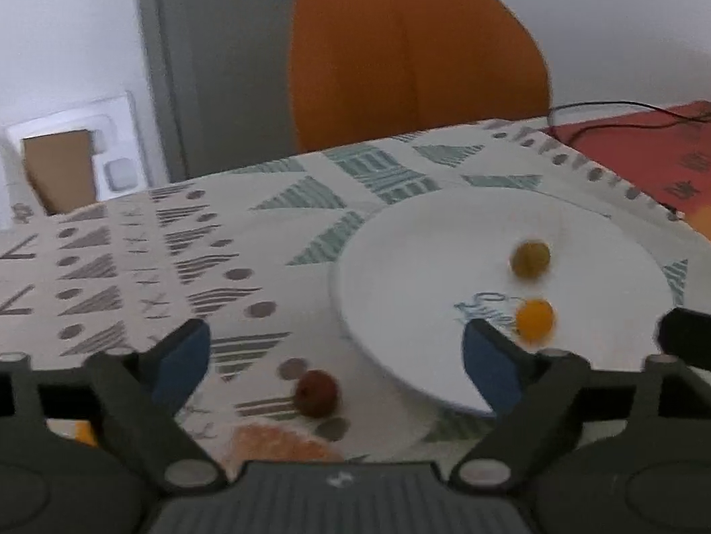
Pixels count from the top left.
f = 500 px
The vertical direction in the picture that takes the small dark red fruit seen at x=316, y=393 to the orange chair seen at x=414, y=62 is up.
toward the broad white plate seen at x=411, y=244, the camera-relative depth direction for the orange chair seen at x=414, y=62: closer
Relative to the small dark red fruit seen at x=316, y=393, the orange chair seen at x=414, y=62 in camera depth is farther.
